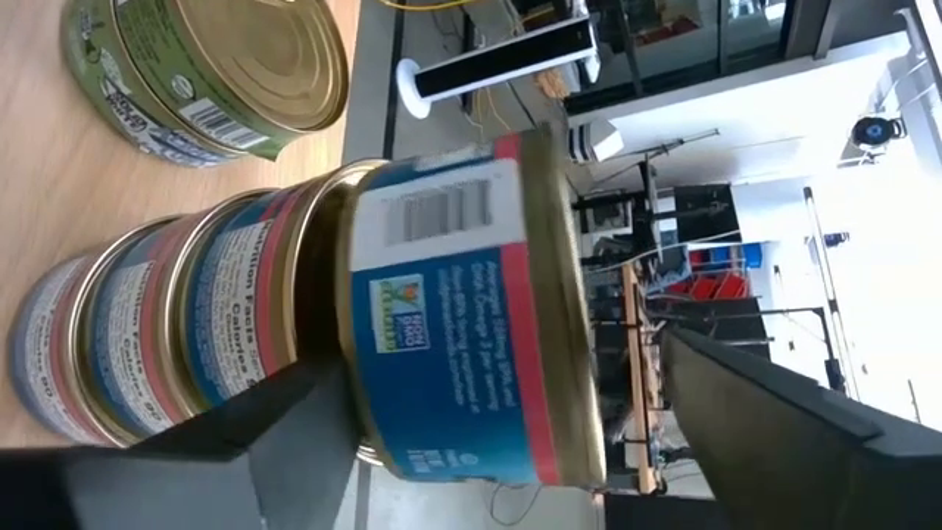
Prompt: Stitching this image onto the left end of a panorama, would the lid at <270, 43> sit nearer the stitch line than the far edge?
Response: no

Prompt: Would a rightward sideways sweep of the gripper, in the camera's view, be the direction that could clip the lid at <270, 43>?
Response: no

